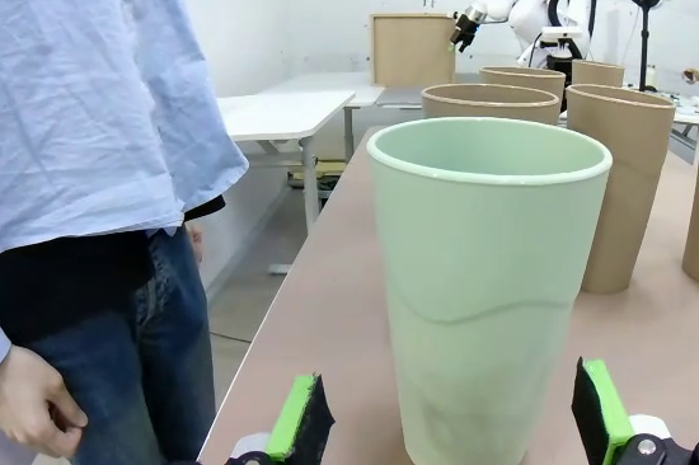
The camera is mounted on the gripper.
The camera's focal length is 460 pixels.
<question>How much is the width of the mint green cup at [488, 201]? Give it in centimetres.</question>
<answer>Approx. 7.5 cm.</answer>
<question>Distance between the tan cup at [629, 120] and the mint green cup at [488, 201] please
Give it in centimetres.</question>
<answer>Approx. 21.9 cm.</answer>
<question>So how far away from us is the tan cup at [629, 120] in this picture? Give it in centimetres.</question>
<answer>Approx. 29.1 cm.</answer>
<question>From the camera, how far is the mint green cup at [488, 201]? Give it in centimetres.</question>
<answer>Approx. 13.4 cm.</answer>
